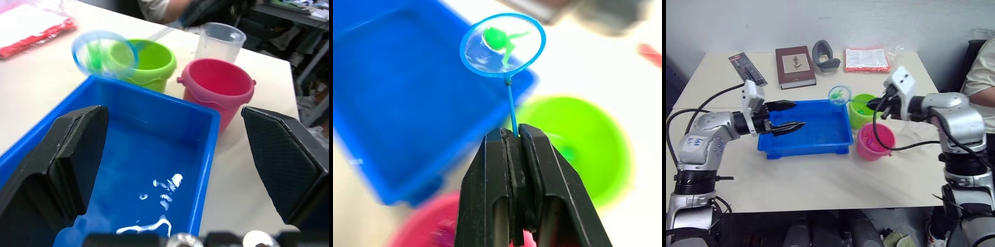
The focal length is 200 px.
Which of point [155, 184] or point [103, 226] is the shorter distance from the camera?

point [103, 226]

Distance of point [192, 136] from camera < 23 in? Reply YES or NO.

YES

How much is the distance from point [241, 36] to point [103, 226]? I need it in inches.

17.4

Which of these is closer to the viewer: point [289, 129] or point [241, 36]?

point [289, 129]

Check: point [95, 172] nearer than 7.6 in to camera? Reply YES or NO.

YES

